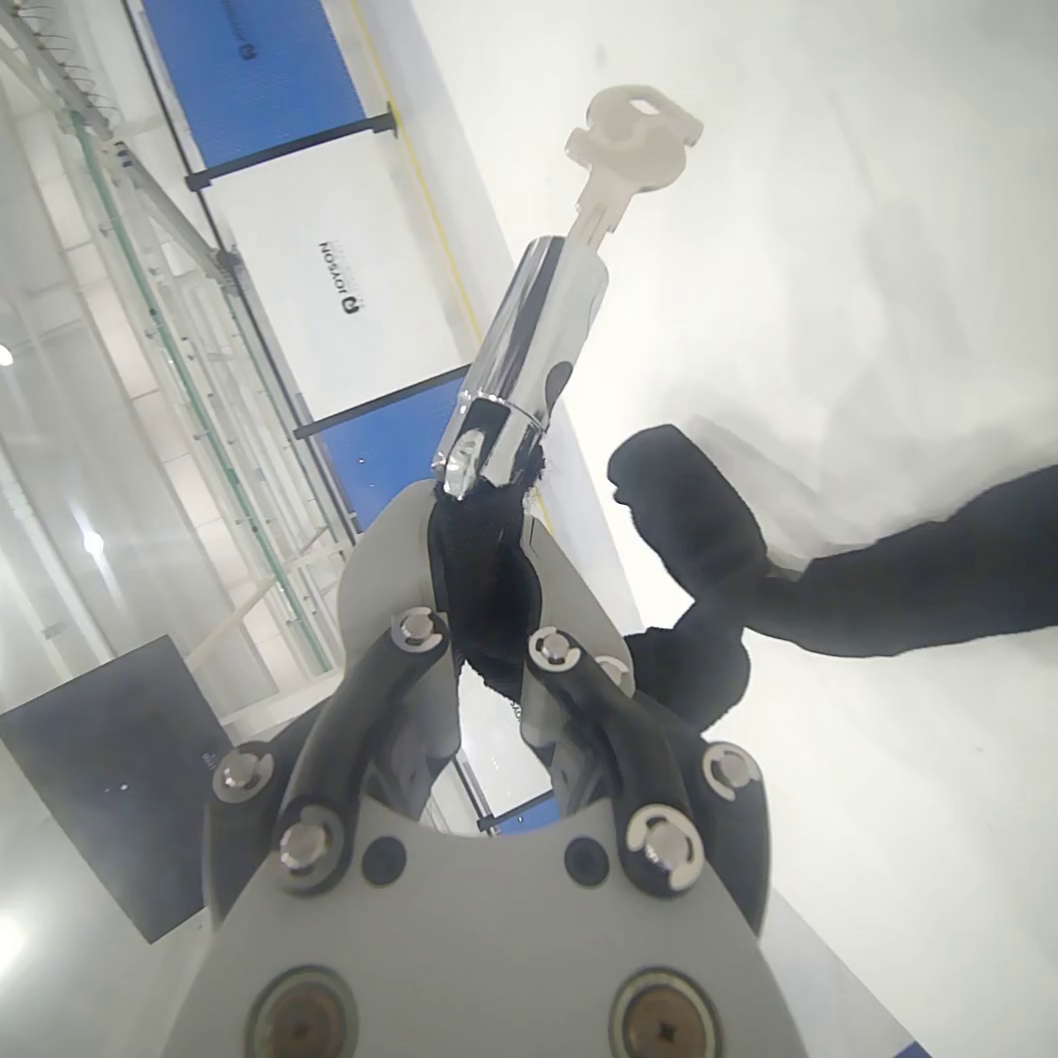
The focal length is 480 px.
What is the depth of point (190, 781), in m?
2.831
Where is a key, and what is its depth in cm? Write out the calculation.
Position in the image: (634, 141)
Endpoints: (569, 137), (652, 190)
Size in the image = √((652 - 569)² + (190 - 137)²) = 98 px
Physical size ≈ 2.1 cm
Distance from the camera = focal length · physical size / size in the image = 480 · 2.1 / 98 = 10.3 cm
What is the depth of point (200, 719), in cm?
287.1
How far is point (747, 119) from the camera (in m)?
0.140
